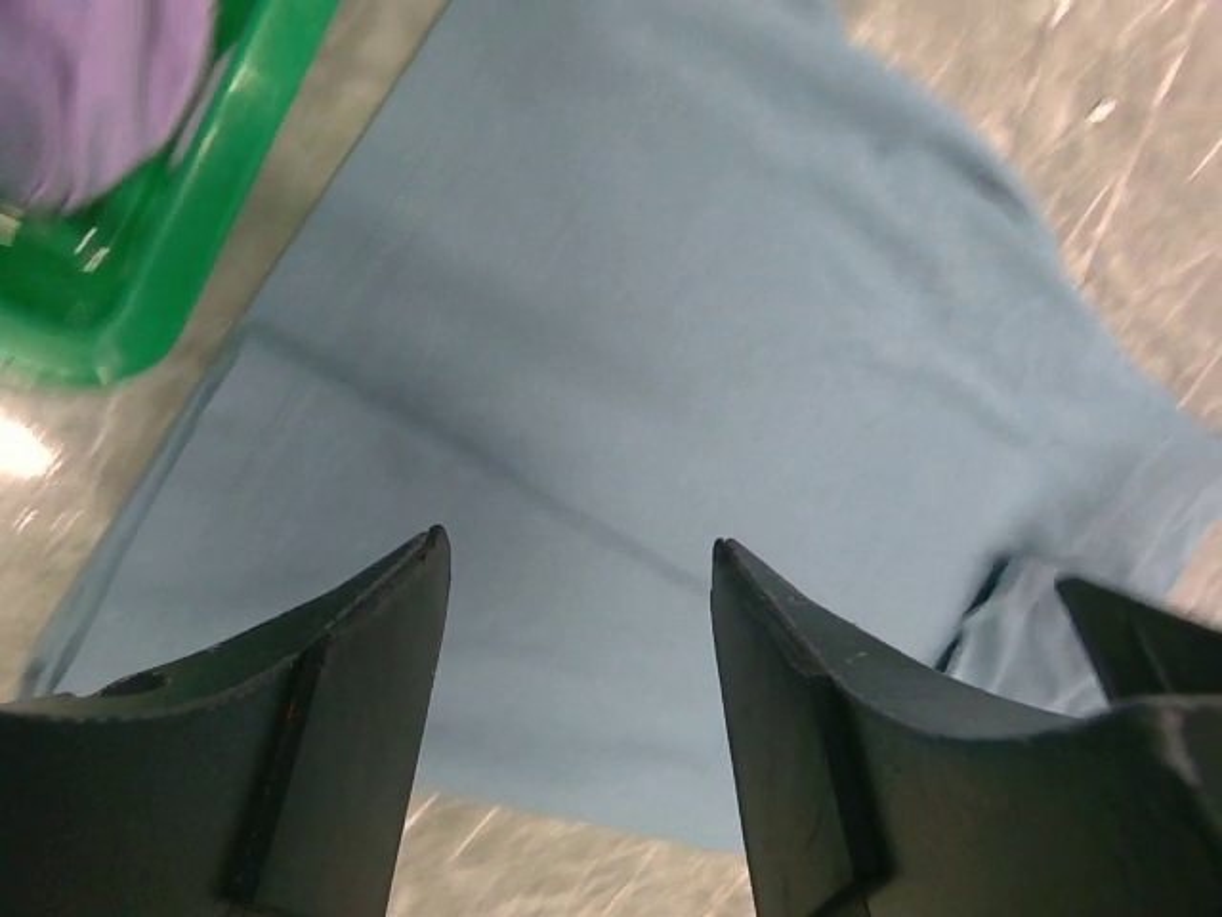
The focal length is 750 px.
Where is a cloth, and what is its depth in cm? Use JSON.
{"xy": [655, 277], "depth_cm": 26.2}
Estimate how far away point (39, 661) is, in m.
0.203
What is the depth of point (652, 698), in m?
0.328
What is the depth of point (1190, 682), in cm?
32.7
